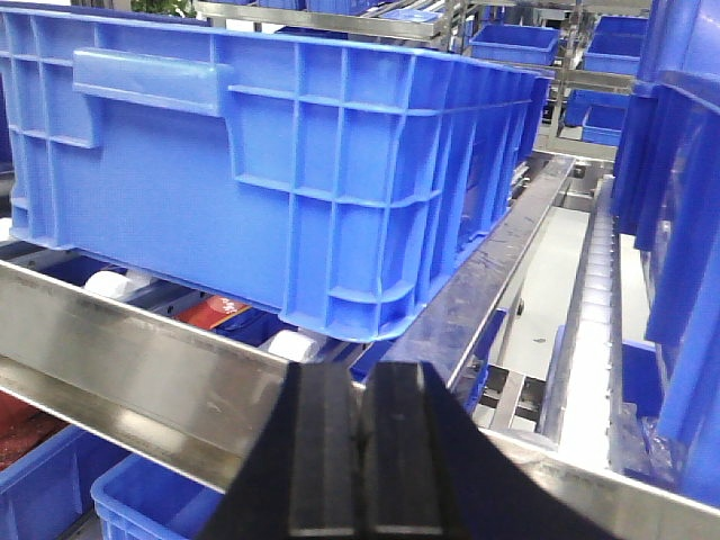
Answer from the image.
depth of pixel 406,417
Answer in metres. 0.094 metres
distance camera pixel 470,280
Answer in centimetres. 42.5 centimetres
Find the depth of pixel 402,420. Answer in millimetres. 93 millimetres
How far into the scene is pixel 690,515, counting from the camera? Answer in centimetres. 21.2 centimetres
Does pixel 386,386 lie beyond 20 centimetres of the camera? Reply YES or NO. NO
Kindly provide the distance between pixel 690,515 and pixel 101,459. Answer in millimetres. 824 millimetres
